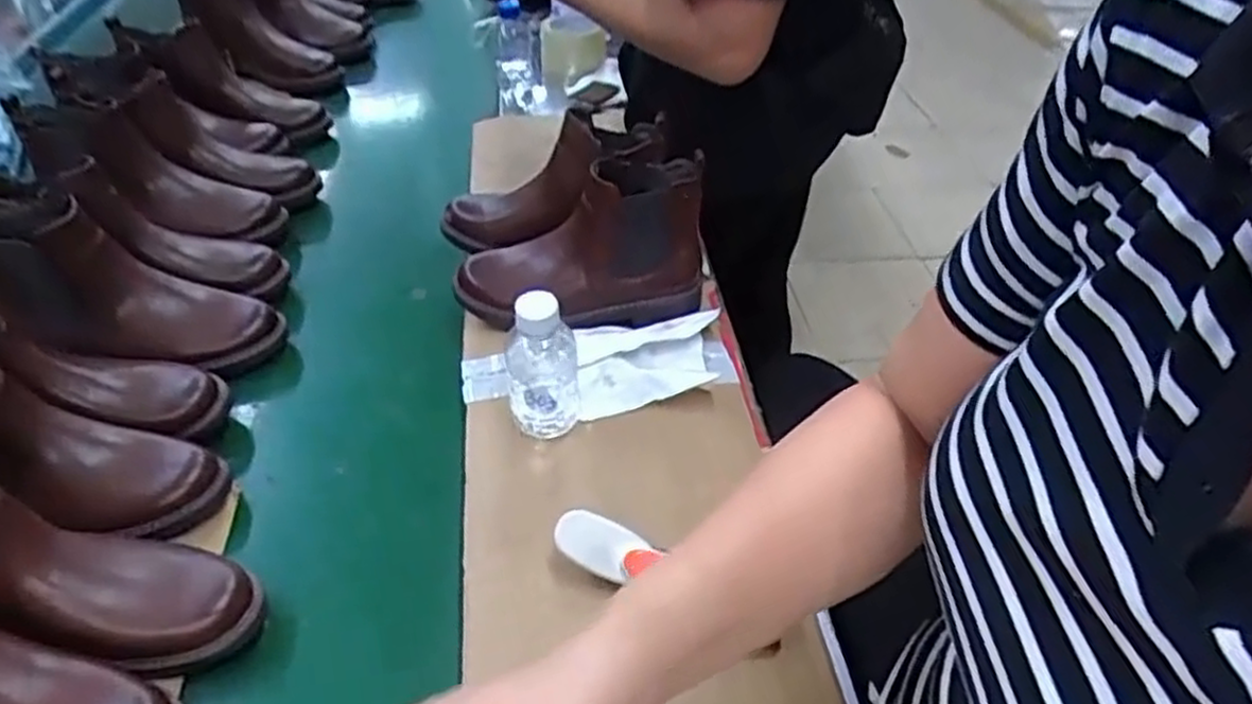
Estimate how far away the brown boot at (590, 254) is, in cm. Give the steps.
Edges: (456, 272), (703, 272)
Actual size ~ 22.9 cm
Size in pixels = 703 - 456 = 247 px
Focal length ~ 790 px
Depth = focal length * actual size / size in pixels = 790 * 22.9 / 247 = 73.2 cm
